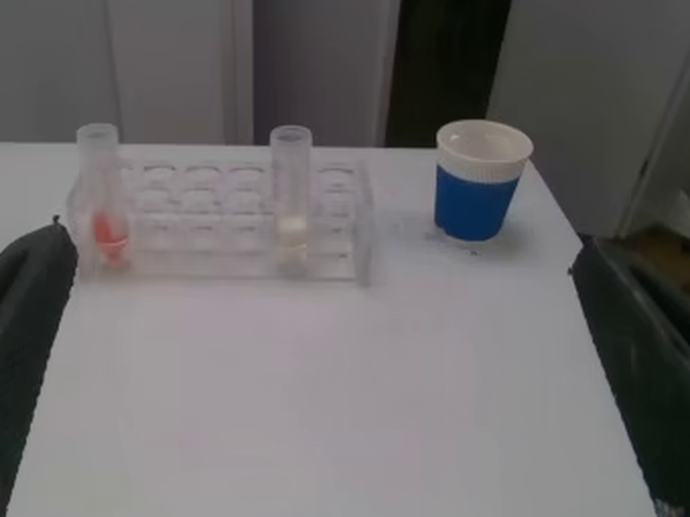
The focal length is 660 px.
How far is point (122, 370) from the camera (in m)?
0.461
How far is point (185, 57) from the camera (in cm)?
118.9
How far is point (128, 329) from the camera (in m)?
0.493
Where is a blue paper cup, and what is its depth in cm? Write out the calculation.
Position in the image: (484, 146)
Endpoints: (482, 240), (485, 123)
Size in pixels = √((485 - 482)² + (240 - 123)²) = 117 px
Real size ≈ 10.0 cm
Depth = focal length × real size / size in pixels = 660 × 10.0 / 117 = 56.4 cm
